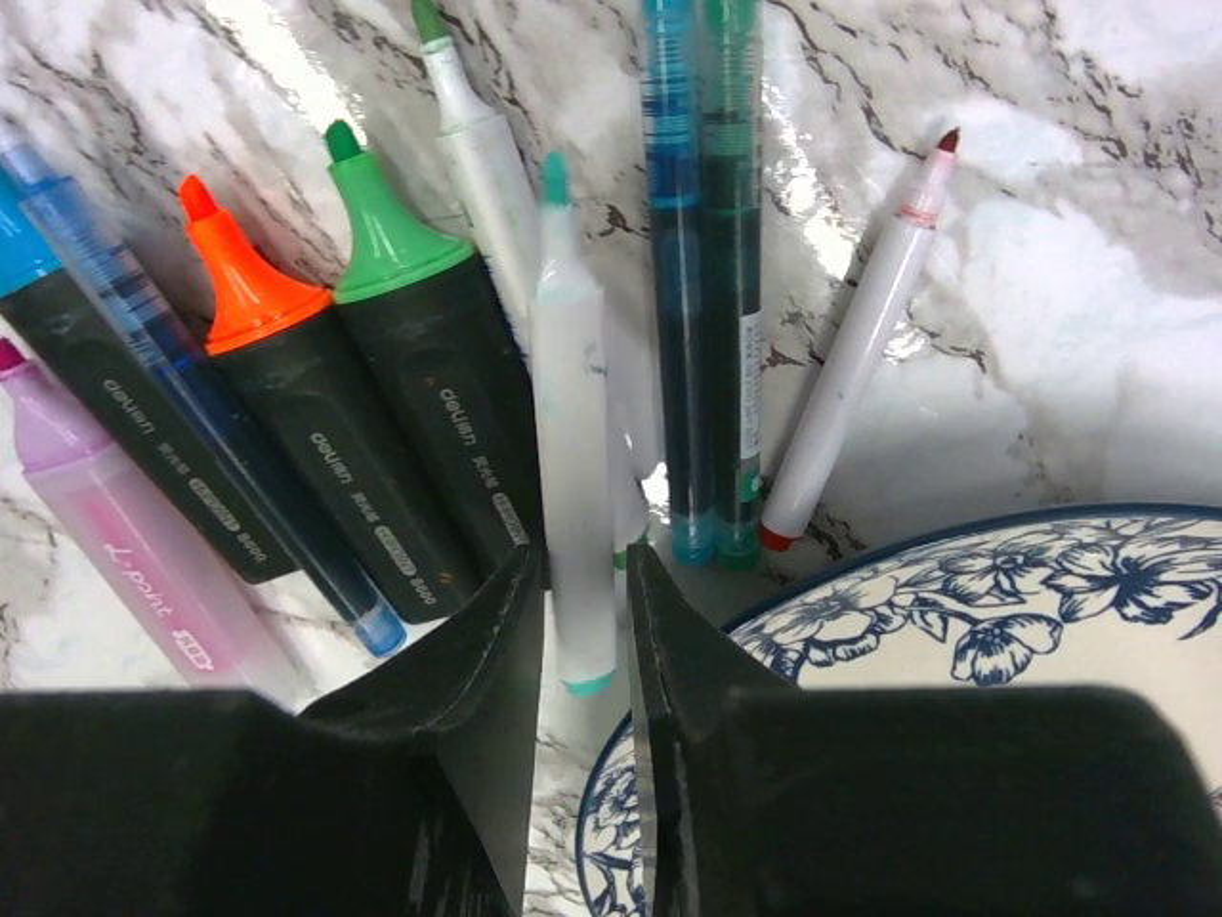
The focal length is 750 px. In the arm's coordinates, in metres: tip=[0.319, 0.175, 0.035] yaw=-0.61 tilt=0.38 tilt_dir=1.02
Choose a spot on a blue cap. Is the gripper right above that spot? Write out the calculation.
Blue cap: pixel (27, 258)
Where the gripper would land: (585, 561)
Error right in the picture ≈ -0.094 m
Error up in the picture ≈ 0.060 m
Picture right, in the arm's axes = (cos(yaw), sin(yaw)) = (cos(-0.61), sin(-0.61)) = (0.820, -0.573)
Picture up, in the arm's axes = (-sin(yaw), cos(yaw)) = (0.573, 0.820)
Move = error right × picture right + error up × picture up = -0.094 × (0.820, -0.573) + 0.060 × (0.573, 0.820) = (-0.043, 0.103) m
New position = tip + move = (0.319, 0.175) + (-0.043, 0.103) = (0.276, 0.278) m
Distance to move = √((-0.043)² + 0.103²) = 0.112 m
Lined up (within 0.02 m)? 0.112 ≥ 0.02, so no
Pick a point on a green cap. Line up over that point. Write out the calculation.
Green cap: pixel (401, 253)
Where the gripper would land: (585, 561)
Error right in the picture ≈ -0.030 m
Error up in the picture ≈ 0.060 m
Picture right, in the arm's axes = (cos(yaw), sin(yaw)) = (cos(-0.61), sin(-0.61)) = (0.820, -0.573)
Picture up, in the arm's axes = (-sin(yaw), cos(yaw)) = (0.573, 0.820)
Move = error right × picture right + error up × picture up = -0.030 × (0.820, -0.573) + 0.060 × (0.573, 0.820) = (0.010, 0.066) m
New position = tip + move = (0.319, 0.175) + (0.010, 0.066) = (0.329, 0.241) m
Distance to move = √(0.010² + 0.066²) = 0.067 m
Lined up before moving (within 0.02 m)? 0.067 ≥ 0.02, so no
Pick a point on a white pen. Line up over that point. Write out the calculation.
White pen: pixel (898, 262)
Where the gripper would land: (585, 561)
Error right in the picture ≈ 0.056 m
Error up in the picture ≈ 0.056 m
Picture right, in the arm's axes = (cos(yaw), sin(yaw)) = (cos(-0.61), sin(-0.61)) = (0.820, -0.573)
Picture up, in the arm's axes = (-sin(yaw), cos(yaw)) = (0.573, 0.820)
Move = error right × picture right + error up × picture up = 0.056 × (0.820, -0.573) + 0.056 × (0.573, 0.820) = (0.078, 0.014) m
New position = tip + move = (0.319, 0.175) + (0.078, 0.014) = (0.397, 0.189) m
Distance to move = √(0.078² + 0.014²) = 0.079 m
Lined up before moving (within 0.02 m)? 0.079 ≥ 0.02, so no
